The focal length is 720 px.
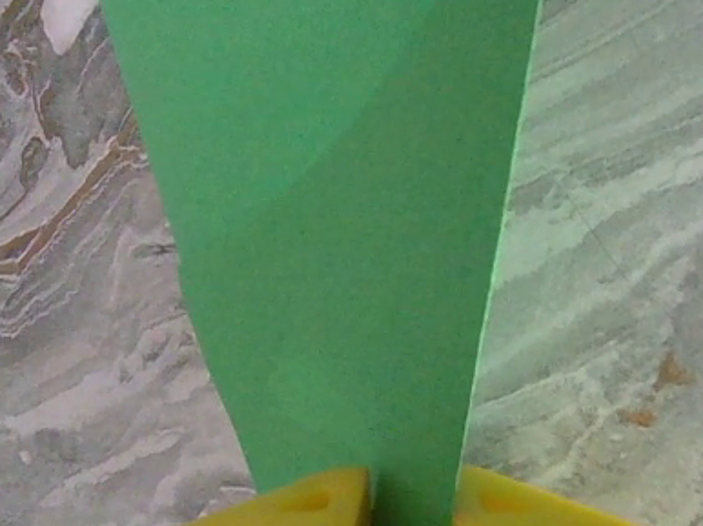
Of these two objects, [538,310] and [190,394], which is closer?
[538,310]

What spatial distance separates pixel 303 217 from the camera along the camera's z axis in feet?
0.37

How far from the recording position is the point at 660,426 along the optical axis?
97 mm

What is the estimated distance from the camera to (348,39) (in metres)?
0.11

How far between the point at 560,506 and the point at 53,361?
10.0 centimetres

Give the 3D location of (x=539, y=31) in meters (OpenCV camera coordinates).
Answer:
(0.029, -0.035, 0.106)

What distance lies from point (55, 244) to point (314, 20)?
0.222 feet

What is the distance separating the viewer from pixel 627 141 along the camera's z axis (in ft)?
0.33

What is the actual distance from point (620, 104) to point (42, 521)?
0.12 metres

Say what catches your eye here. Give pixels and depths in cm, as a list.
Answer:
- paper (346, 130): 10.9 cm

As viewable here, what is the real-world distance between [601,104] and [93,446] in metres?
0.11

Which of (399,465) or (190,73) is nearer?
(399,465)

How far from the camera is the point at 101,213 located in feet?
0.45

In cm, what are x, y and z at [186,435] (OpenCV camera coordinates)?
(-2.8, 3.0, 12.6)

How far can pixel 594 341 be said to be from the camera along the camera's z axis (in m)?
0.10

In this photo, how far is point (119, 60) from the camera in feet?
0.45

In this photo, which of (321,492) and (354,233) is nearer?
(321,492)

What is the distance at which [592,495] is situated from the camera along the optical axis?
0.10 meters
